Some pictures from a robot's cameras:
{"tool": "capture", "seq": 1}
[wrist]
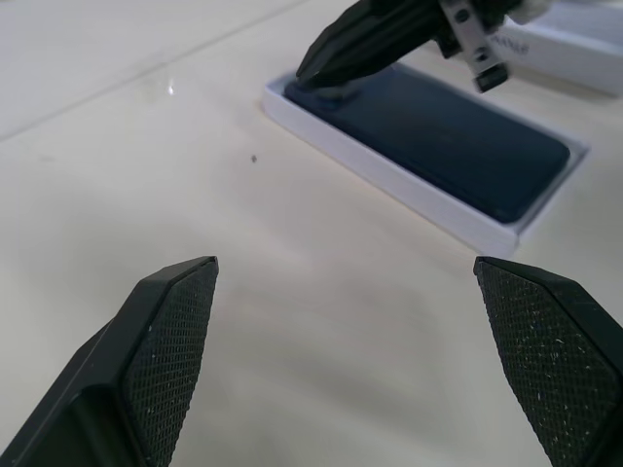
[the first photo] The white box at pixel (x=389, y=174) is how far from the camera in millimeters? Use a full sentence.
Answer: Looking through the camera, the white box at pixel (x=389, y=174) is about 198 mm away.
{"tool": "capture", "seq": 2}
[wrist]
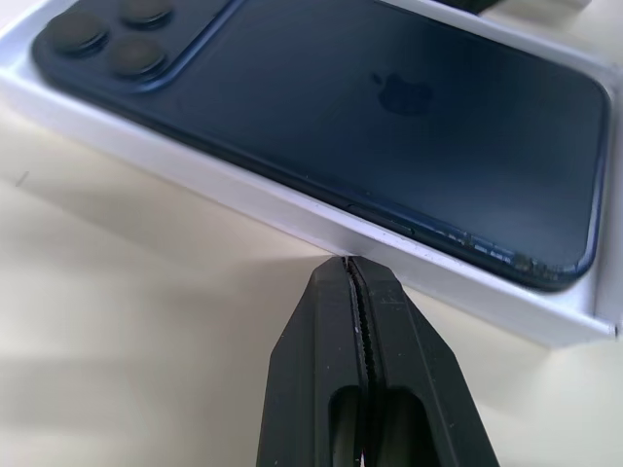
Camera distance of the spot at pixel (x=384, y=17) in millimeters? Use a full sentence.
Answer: The camera sees the spot at pixel (x=384, y=17) at a depth of 127 mm.
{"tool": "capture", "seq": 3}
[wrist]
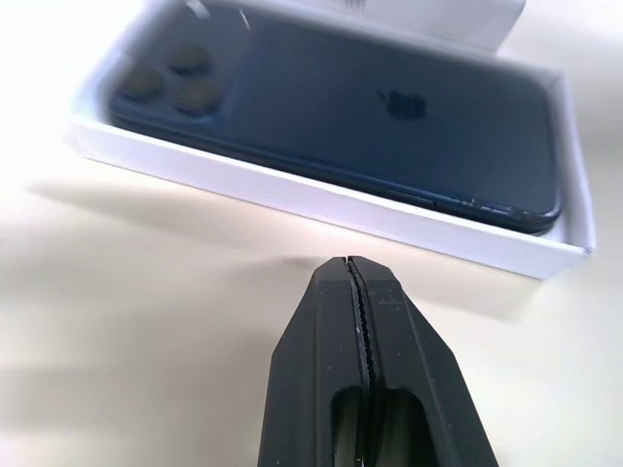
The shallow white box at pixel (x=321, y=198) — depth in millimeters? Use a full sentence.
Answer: The shallow white box at pixel (x=321, y=198) has a depth from the camera of 116 mm.
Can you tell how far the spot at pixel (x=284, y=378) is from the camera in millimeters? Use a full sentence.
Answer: The estimated depth of the spot at pixel (x=284, y=378) from the camera is 60 mm.
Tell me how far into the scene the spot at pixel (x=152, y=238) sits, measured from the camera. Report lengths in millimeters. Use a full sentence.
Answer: In this image, the depth of the spot at pixel (x=152, y=238) is roughly 121 mm.
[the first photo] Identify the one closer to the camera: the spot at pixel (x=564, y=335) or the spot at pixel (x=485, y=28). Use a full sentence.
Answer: Between the spot at pixel (x=564, y=335) and the spot at pixel (x=485, y=28), the one that comes first in depth is the spot at pixel (x=564, y=335).
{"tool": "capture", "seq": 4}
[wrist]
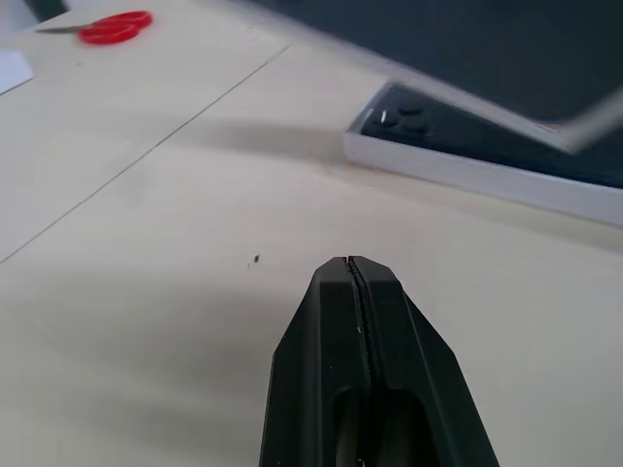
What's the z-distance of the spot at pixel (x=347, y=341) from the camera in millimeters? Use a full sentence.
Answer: The spot at pixel (x=347, y=341) appears at a camera distance of 64 mm.
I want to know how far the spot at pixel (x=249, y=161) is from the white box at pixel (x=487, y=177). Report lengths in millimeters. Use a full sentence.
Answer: The Euclidean distance from the spot at pixel (x=249, y=161) to the white box at pixel (x=487, y=177) measures 141 mm.
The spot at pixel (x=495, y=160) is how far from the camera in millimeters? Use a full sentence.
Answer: The camera sees the spot at pixel (x=495, y=160) at a depth of 190 mm.
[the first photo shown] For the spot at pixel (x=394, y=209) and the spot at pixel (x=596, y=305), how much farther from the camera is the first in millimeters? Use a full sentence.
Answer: The front-to-back separation from the spot at pixel (x=596, y=305) back to the spot at pixel (x=394, y=209) is 123 mm.
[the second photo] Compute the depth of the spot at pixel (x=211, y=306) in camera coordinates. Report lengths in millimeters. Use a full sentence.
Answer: Along the camera's viewing axis, the spot at pixel (x=211, y=306) is 98 mm out.
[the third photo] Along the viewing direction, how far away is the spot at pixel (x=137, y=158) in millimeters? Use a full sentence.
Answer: The z-distance from the camera to the spot at pixel (x=137, y=158) is 123 mm.
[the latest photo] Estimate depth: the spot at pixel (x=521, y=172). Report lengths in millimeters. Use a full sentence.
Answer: The picture puts the spot at pixel (x=521, y=172) at a depth of 183 mm.
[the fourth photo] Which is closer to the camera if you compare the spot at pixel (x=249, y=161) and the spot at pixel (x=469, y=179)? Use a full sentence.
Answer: Between the spot at pixel (x=249, y=161) and the spot at pixel (x=469, y=179), the lens is nearest to the spot at pixel (x=469, y=179).
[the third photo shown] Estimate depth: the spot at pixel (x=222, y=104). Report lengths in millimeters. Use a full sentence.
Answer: The spot at pixel (x=222, y=104) appears at a camera distance of 127 mm.
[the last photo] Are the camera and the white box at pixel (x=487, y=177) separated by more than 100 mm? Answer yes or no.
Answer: Yes
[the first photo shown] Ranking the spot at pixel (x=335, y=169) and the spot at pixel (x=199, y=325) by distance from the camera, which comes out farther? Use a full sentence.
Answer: Depth comparison of the spot at pixel (x=335, y=169) and the spot at pixel (x=199, y=325): the farther is the spot at pixel (x=335, y=169).
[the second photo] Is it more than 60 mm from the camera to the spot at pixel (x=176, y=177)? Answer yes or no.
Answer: Yes
